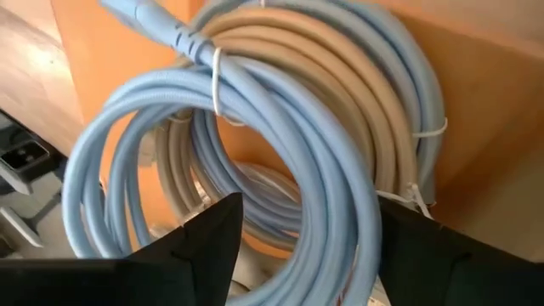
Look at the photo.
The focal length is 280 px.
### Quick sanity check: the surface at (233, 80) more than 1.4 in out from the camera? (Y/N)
Y.

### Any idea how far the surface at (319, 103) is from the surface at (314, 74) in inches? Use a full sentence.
In the real scene, the surface at (319, 103) and the surface at (314, 74) are separated by 0.6 in, point to point.

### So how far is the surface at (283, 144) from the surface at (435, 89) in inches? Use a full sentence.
A string stretched from the surface at (283, 144) to the surface at (435, 89) would measure 2.7 in.

